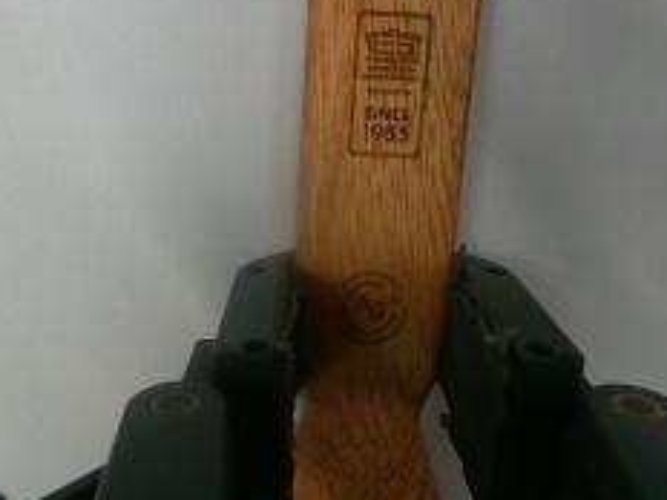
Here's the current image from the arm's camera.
**Question:** ok so the spot at <79, 441> and the wooden spatula at pixel <389, 208>, which one is further away from the camera in this shot
**Answer:** the spot at <79, 441>

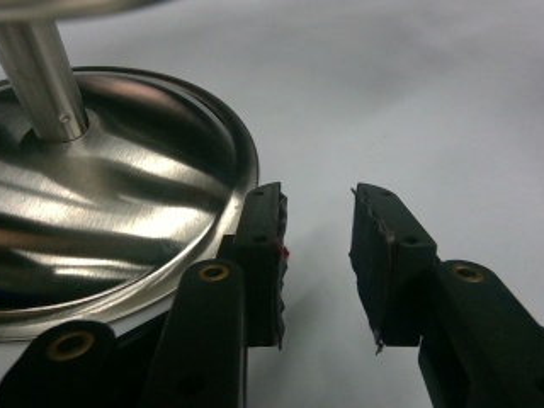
**Question:** ok so the spot at <379, 322> and the white table at pixel <475, 111>, which one is further away from the camera in this shot
**Answer:** the white table at pixel <475, 111>

